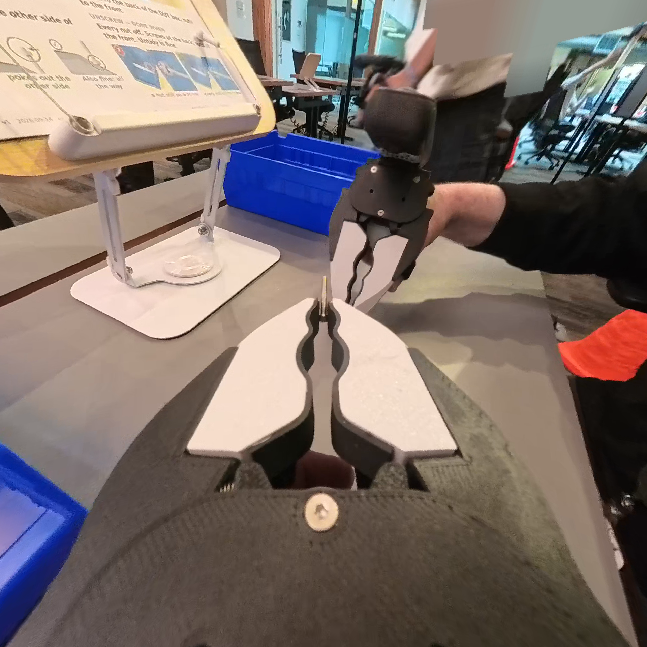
Guess how far the surface at (159, 458) is from the lens. Tell me briefly.
Roughly 0.061m.
Distance from the surface at (417, 128) to the surface at (48, 67)? Tell me briefly.
Somewhere around 0.252m.
Determine whether the surface at (275, 27) is positioned farther from the camera than the surface at (530, 395).
yes
